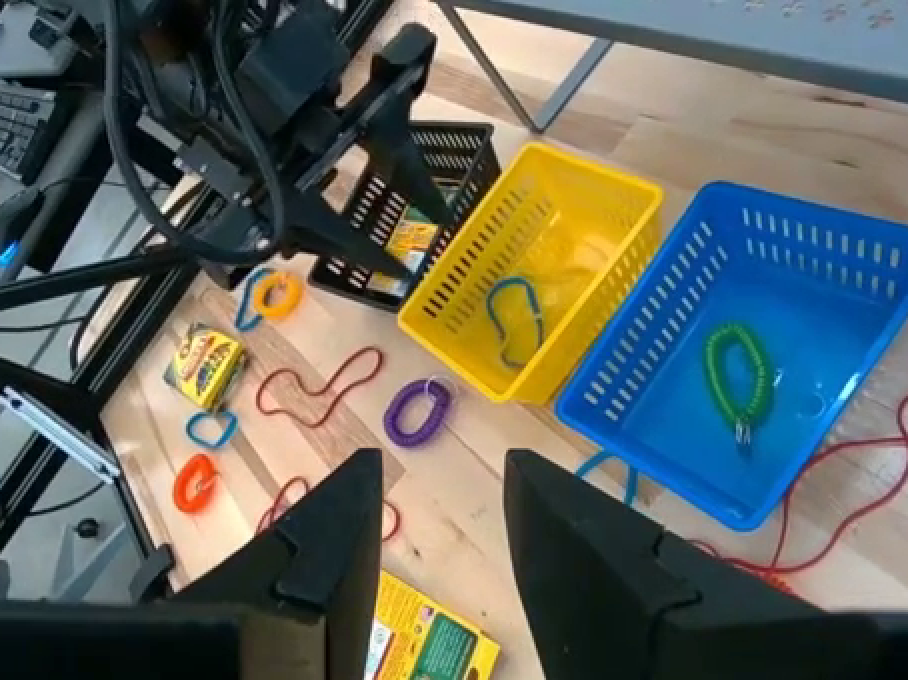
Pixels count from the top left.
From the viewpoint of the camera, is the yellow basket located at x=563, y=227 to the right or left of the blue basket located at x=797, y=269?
left
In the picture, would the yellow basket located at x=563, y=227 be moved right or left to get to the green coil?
right
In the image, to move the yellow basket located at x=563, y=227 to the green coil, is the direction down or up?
down
